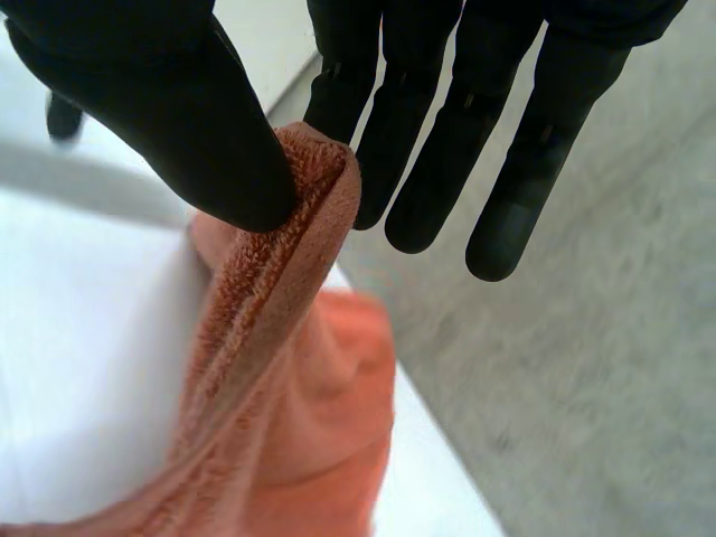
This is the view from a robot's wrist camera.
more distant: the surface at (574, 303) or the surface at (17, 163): the surface at (574, 303)
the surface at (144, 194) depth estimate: 20.9in
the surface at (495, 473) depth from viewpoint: 25.1in
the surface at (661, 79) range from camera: 22.1in
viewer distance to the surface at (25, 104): 19.2in
